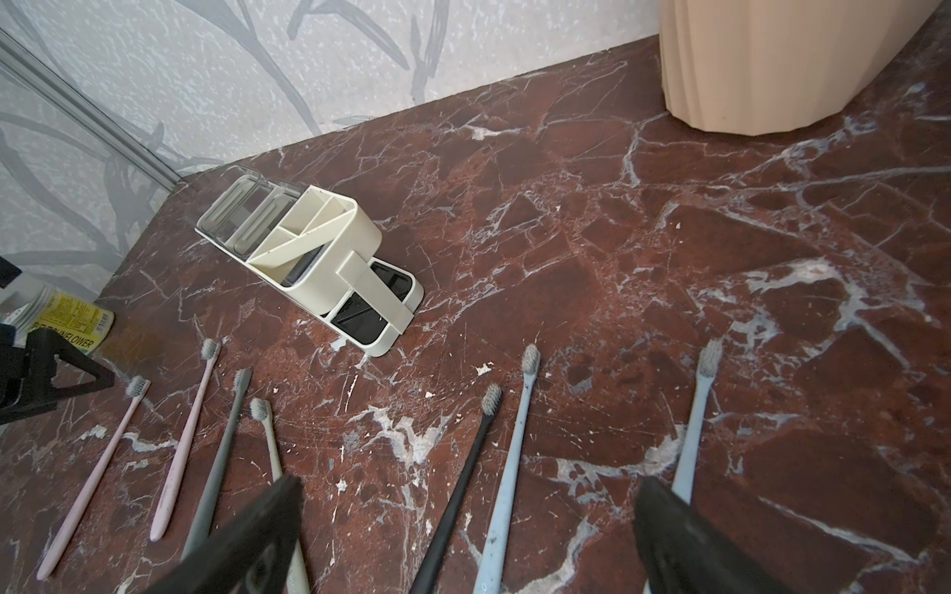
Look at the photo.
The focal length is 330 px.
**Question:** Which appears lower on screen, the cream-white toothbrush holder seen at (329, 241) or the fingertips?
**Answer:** the fingertips

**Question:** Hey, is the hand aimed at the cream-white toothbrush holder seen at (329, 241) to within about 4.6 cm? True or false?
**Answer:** false

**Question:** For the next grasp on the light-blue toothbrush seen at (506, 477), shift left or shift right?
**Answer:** right

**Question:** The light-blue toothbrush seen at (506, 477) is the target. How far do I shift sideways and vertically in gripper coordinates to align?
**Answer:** right: 2.7 cm; down: 11.4 cm

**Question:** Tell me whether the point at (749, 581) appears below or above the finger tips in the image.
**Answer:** below

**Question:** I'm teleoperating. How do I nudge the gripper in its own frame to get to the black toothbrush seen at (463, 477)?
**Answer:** left: 0.2 cm; down: 12.3 cm; forward: 9.7 cm

